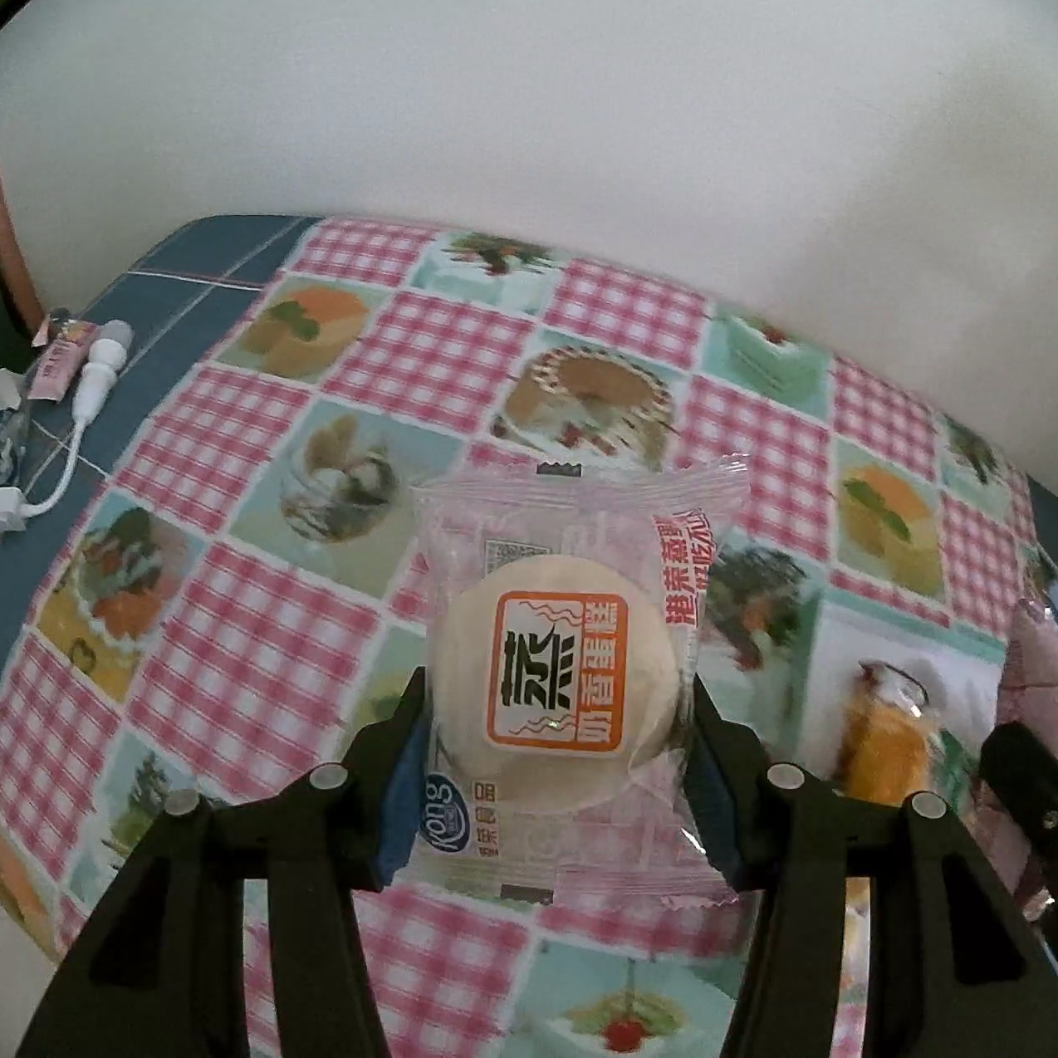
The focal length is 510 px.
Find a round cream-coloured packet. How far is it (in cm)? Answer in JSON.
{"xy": [555, 662], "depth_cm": 9.1}
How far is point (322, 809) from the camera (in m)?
0.07
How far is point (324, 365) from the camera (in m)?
0.33
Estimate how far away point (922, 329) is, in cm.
35.2
